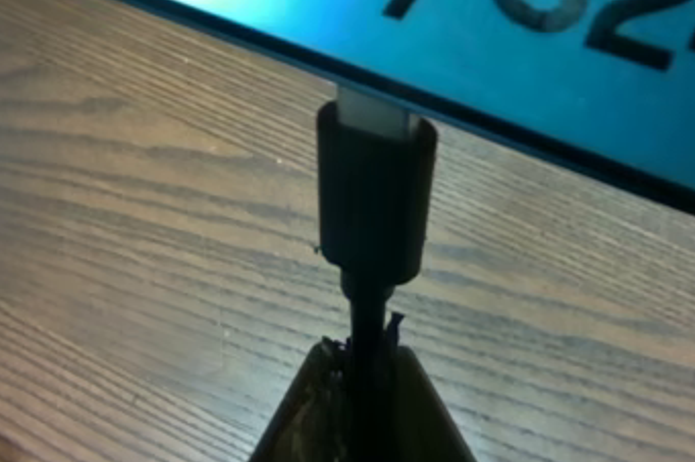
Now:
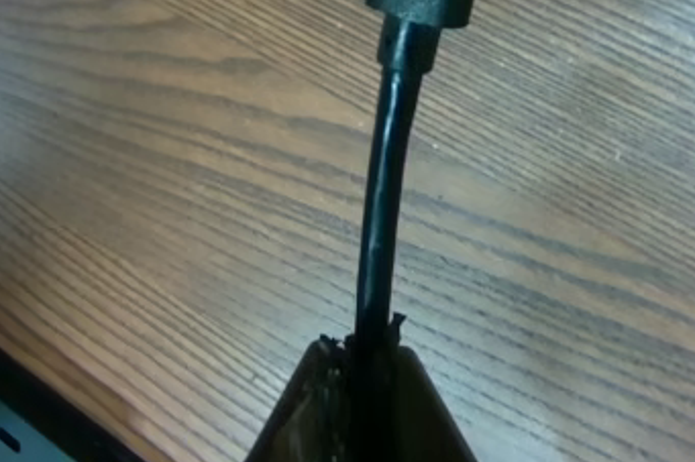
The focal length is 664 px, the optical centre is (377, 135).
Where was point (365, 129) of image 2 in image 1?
[218, 153]
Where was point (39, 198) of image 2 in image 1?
out of view
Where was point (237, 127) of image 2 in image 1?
[100, 162]
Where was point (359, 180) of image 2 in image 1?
[216, 199]
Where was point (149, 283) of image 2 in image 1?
[27, 321]
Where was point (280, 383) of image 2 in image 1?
[159, 401]
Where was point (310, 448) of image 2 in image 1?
on the gripper
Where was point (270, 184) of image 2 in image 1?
[135, 212]
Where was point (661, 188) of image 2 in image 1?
[474, 178]
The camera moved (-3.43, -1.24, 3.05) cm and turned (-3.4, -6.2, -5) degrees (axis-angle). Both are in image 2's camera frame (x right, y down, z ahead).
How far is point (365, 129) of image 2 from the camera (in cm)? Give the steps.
Same point in image 1: (218, 153)
Lens distortion: small
Corrected for the turn = (218, 153) rotated by (3.4, 6.2, 5) degrees = (293, 103)
Parallax in x = 293 - 365 = -72 px
Pixels from centre = 293 - 377 = -84 px
Depth = (focal length * move right - pixels from centre * move ahead) / parallax = (664 * (-3.43) - (-84) * 3.05) / (-72) = (-2277.52 - (-256.2)) / (-72) = -2021.32 / (-72) = 28.1 cm
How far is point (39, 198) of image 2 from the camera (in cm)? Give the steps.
Same point in image 1: out of view, so can't triangulate
Estimated depth ~ 33.6 cm
